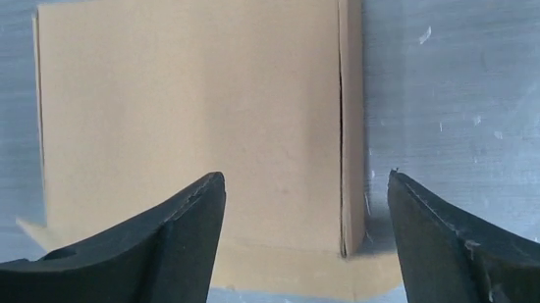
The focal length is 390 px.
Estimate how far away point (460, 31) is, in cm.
27.7
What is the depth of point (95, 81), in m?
0.293
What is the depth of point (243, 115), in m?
0.261
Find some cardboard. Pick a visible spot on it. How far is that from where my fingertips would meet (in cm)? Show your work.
Where the fingertips would meet: pixel (303, 178), depth ≈ 14.9 cm
Cardboard: pixel (167, 87), depth ≈ 27.6 cm
Ahead = object depth - fingertip depth = 27.6 - 14.9 = 12.7 cm
Right of the fingertips ≈ -9.9 cm
Down from the fingertips ≈ -5.0 cm
Total distance = √(ahead² + right² + down²) = √(12.7² + (-9.9)² + (-5.0)²) = 16.9 cm
